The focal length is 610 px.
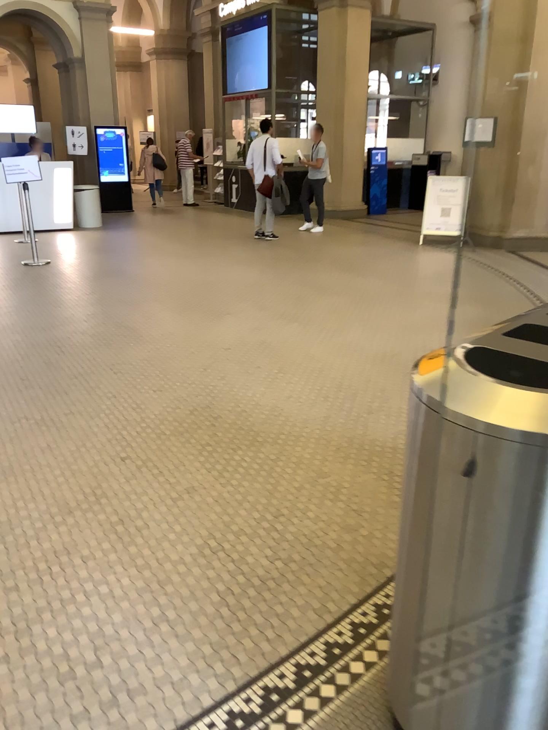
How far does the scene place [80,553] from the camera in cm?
229

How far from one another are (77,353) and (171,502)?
7.10ft

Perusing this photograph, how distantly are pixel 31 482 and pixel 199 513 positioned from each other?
83 centimetres

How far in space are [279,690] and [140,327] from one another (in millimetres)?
3658

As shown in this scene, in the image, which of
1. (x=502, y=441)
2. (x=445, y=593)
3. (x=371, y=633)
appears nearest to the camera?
(x=502, y=441)

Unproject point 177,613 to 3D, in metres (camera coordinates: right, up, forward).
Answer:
(-0.32, -0.82, 2.00)

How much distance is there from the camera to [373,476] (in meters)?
2.82

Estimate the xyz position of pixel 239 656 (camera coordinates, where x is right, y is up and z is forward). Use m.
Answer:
(-0.11, -0.88, 1.83)

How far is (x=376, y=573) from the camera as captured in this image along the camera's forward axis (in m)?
2.19

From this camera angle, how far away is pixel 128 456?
2992 mm

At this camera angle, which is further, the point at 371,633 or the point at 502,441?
the point at 371,633

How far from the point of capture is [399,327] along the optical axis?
4.98 m

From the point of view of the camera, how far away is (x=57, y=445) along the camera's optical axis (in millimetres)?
3111

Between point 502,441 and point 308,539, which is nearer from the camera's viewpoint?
point 502,441

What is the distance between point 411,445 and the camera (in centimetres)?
130

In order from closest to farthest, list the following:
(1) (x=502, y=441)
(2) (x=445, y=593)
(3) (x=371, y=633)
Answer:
(1) (x=502, y=441), (2) (x=445, y=593), (3) (x=371, y=633)

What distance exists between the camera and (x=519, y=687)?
1.25 m

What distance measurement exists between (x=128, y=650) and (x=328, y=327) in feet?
11.4

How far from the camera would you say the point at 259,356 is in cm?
438

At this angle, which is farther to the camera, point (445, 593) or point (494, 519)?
point (445, 593)

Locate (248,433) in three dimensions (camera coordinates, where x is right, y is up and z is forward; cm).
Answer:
(-14, -38, 324)

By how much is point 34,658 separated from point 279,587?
803mm

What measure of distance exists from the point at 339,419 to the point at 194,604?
1.58 meters
